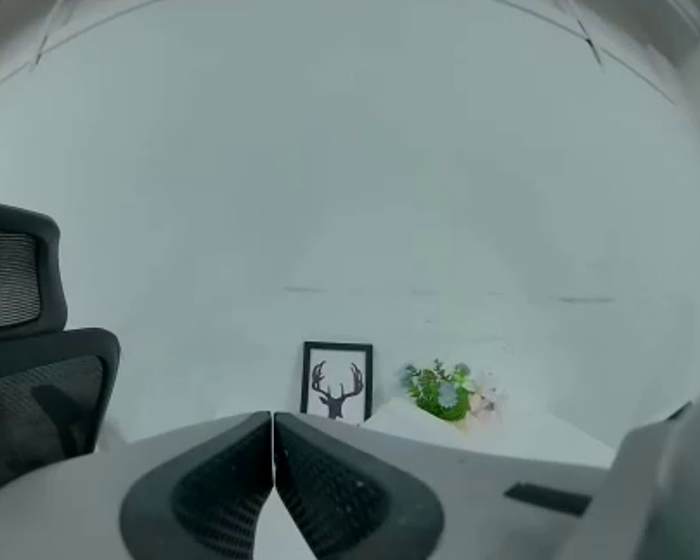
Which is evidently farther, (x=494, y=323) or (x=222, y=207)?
(x=494, y=323)

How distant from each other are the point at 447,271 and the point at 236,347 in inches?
20.48

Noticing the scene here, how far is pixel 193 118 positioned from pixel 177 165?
0.14 meters

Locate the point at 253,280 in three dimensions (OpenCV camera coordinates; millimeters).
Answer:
(-215, -1, 563)

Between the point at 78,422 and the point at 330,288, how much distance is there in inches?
21.82

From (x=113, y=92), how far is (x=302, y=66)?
0.63m

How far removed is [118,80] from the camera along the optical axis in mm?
523

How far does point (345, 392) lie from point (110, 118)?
1.05 m

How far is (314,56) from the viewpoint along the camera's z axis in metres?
0.61

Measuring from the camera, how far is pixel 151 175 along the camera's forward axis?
53.7 cm

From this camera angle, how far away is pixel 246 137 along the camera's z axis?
57.5 cm

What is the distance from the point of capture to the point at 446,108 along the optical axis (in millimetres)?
648

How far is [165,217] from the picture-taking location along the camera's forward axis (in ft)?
1.77

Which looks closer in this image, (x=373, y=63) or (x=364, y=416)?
(x=364, y=416)

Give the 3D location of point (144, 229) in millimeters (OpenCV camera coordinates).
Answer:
(-516, -138, 530)

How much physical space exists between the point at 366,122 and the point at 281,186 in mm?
271

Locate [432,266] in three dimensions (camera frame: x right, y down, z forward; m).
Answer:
(0.190, -0.032, 0.620)

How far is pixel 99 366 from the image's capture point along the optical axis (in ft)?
0.88

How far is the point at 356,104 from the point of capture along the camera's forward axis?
61.5 cm

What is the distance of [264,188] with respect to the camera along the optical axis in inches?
22.67
